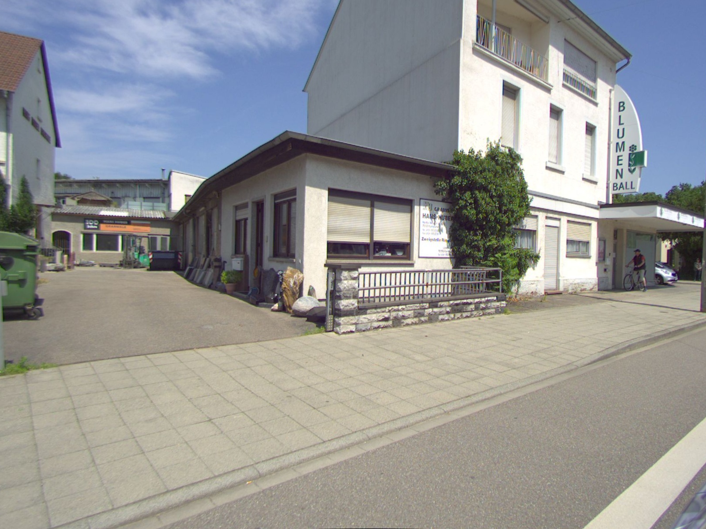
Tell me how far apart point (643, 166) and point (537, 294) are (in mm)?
7743

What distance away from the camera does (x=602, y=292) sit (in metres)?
16.7

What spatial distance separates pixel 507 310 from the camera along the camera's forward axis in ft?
34.1

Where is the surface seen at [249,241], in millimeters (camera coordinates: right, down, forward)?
(-2883, -612, 12430)

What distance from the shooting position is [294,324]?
802 centimetres

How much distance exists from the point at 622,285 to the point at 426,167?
14524mm

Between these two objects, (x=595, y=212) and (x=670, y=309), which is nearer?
(x=670, y=309)

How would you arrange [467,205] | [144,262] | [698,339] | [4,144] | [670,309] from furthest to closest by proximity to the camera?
[144,262] → [4,144] → [670,309] → [467,205] → [698,339]

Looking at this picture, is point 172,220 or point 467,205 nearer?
point 467,205

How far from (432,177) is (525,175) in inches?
180

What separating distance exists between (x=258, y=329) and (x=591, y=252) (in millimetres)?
15482

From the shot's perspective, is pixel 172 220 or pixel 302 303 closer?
pixel 302 303

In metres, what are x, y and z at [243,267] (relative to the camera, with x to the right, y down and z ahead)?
(-3.00, 0.07, 12.28)

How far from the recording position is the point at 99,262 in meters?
30.9

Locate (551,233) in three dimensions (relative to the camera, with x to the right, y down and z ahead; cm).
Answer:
(722, -108, 1560)

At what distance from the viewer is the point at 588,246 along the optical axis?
17.6 metres

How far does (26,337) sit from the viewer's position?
644cm

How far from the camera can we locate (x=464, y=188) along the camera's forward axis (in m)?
11.8

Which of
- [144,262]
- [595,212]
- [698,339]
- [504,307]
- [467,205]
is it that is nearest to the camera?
[698,339]

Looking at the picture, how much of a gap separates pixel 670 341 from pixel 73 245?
33734mm

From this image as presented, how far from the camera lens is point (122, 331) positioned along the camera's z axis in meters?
6.97

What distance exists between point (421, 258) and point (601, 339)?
476 centimetres

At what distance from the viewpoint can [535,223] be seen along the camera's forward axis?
48.7ft
